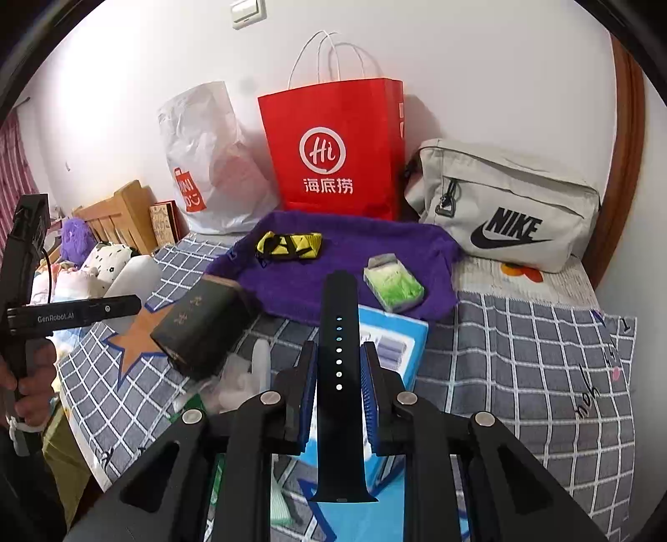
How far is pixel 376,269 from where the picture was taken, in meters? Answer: It's about 0.340 meters away.
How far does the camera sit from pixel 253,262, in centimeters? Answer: I'd estimate 42.7 centimeters.
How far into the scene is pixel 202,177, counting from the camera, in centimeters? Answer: About 39.5 centimeters.
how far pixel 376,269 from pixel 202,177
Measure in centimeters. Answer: They're about 35.3 centimeters apart.
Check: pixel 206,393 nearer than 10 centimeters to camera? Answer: No.
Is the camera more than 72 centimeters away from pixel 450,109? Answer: No.
